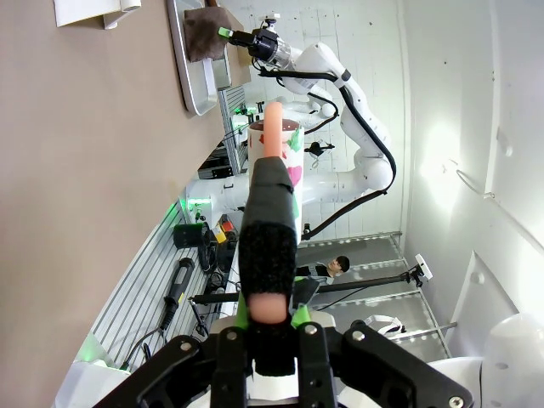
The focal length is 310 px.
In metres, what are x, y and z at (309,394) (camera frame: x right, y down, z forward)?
(0.009, 0.050, 0.078)

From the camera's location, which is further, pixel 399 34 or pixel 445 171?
pixel 399 34

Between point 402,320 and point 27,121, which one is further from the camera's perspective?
point 402,320

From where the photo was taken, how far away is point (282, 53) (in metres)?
0.803

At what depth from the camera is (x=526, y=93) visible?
147.8 cm

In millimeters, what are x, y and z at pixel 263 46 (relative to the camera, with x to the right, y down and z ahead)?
(-42, -482, 762)

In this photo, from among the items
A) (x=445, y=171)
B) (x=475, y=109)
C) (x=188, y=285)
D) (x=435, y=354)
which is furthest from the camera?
(x=445, y=171)

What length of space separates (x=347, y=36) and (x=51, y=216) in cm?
426.2

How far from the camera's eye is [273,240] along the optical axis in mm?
94

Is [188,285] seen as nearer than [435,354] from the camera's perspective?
Yes

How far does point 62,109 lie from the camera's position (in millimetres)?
281

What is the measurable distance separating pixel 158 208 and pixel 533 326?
2.081ft

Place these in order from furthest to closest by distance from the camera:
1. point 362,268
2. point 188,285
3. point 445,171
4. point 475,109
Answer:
1. point 362,268
2. point 445,171
3. point 475,109
4. point 188,285

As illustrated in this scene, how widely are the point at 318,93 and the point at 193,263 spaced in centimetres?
166.9

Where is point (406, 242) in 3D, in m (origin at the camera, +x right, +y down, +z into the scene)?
(2.043, 0.371, 4.577)

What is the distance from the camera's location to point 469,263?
2.592m

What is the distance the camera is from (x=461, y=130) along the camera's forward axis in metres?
2.550

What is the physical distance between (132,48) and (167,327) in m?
0.696

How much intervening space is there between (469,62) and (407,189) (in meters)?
2.517

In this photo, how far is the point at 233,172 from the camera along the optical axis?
222.8cm

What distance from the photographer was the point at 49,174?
0.263 meters

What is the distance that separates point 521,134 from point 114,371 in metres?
2.516

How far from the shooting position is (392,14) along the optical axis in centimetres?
335.7
